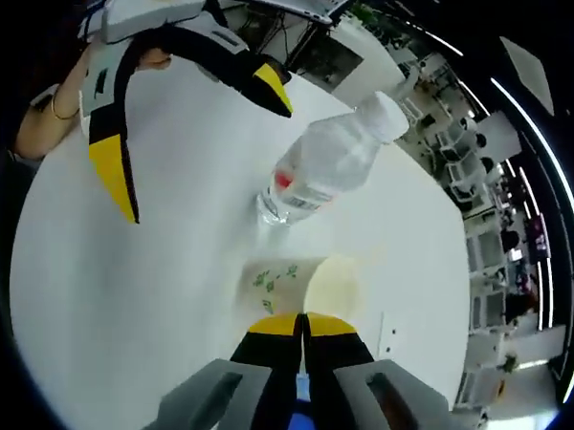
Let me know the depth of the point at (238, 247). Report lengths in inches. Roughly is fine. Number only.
8
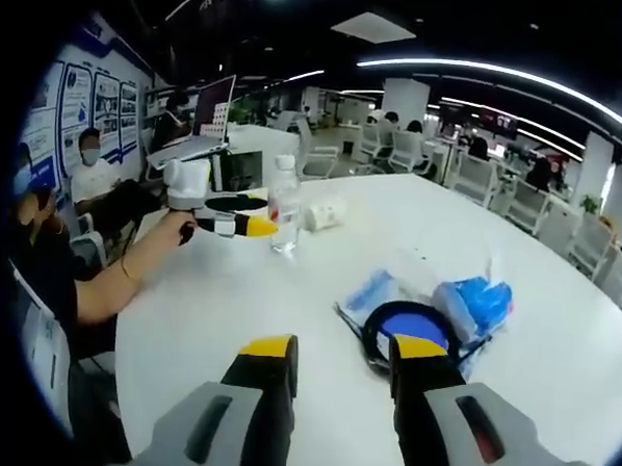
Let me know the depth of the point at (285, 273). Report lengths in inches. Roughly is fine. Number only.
15
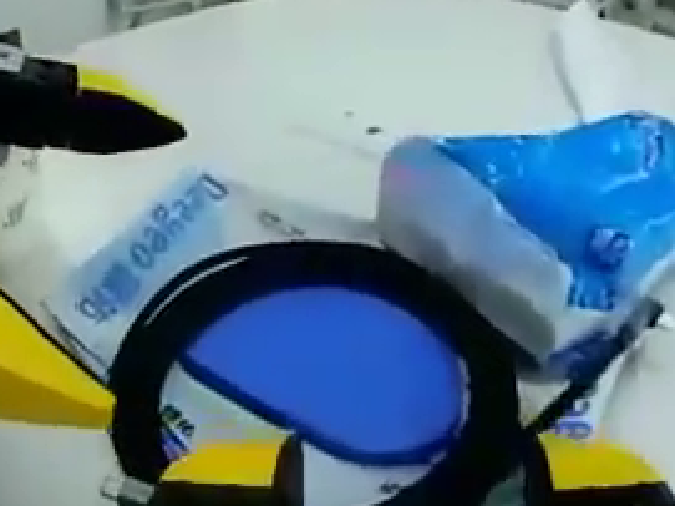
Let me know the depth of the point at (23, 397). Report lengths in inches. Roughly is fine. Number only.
4
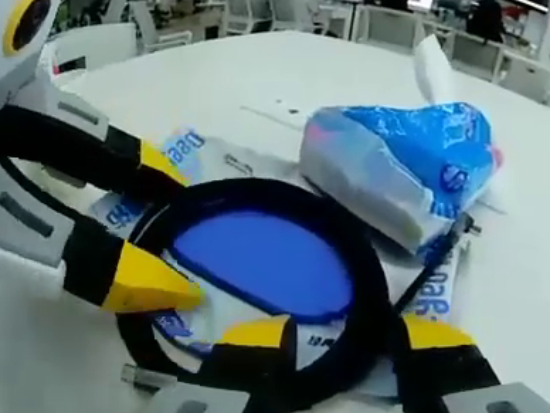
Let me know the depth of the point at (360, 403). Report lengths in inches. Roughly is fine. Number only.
4
